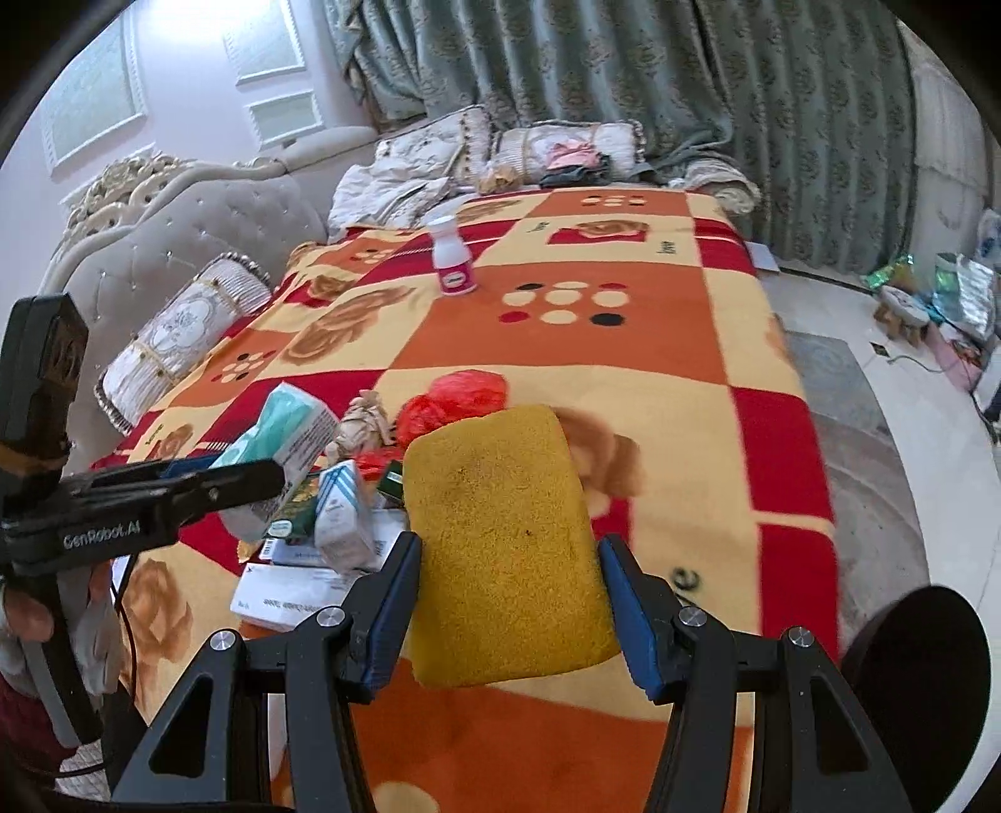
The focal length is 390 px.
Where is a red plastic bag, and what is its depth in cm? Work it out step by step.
Position in the image: (467, 393)
Opposite edges: (434, 399), (507, 387)
Size in the image = √((507 − 434)² + (399 − 387)²) = 74 px
Physical size ≈ 5.3 cm
Depth = focal length × physical size / size in the image = 390 × 5.3 / 74 = 27.9 cm
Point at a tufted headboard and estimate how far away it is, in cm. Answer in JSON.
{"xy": [244, 199], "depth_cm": 97.2}
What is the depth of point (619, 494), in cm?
23.9
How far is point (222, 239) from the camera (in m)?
0.917
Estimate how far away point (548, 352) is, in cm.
35.6
